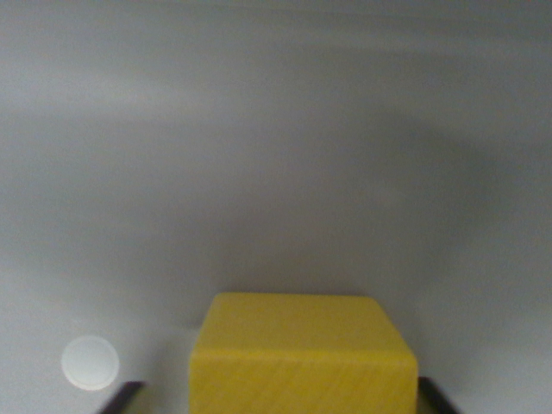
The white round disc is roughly 1.5 centimetres across.
